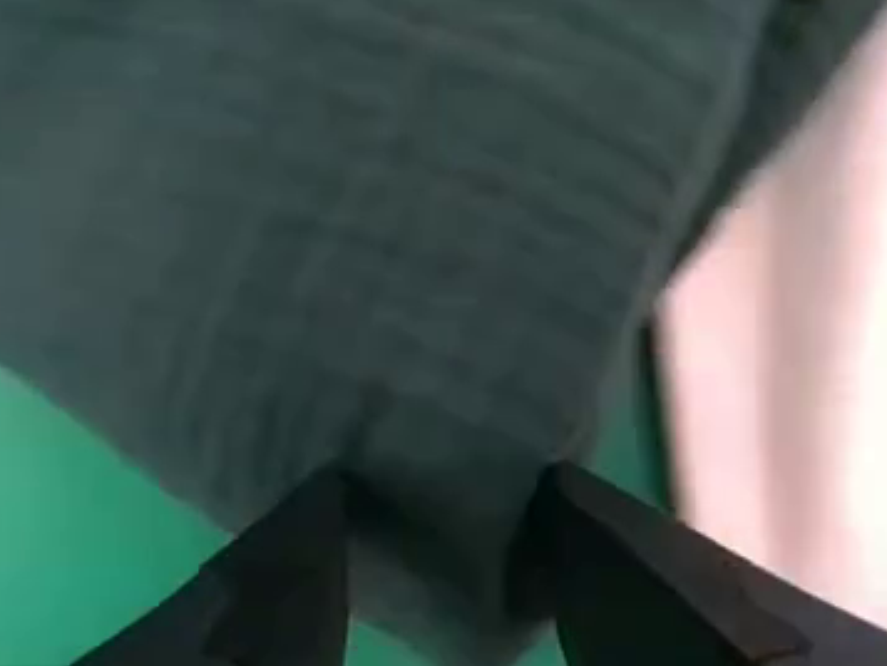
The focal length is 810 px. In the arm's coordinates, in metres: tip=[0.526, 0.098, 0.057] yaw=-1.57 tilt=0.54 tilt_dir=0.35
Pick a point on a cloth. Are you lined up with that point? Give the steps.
Cloth: pixel (403, 254)
Going straight down, the gripper lands at: (440, 516)
Offset right in the picture ≈ -0.005 m
Offset up in the picture ≈ 0.039 m
Picture right, in the arm's axes = (cos(yaw), sin(yaw)) = (cos(-1.57), sin(-1.57)) = (0.001, -1.000)
Picture up, in the arm's axes = (-sin(yaw), cos(yaw)) = (1.000, 0.001)
Move = offset right × picture right + offset up × picture up = -0.005 × (0.001, -1.000) + 0.039 × (1.000, 0.001) = (0.039, 0.005) m
New position = tip + move = (0.526, 0.098) + (0.039, 0.005) = (0.565, 0.103) m
Length of the move = √(0.039² + 0.005²) = 0.039 m
Lined up (within 0.02 m)? 0.039 ≥ 0.02, so no
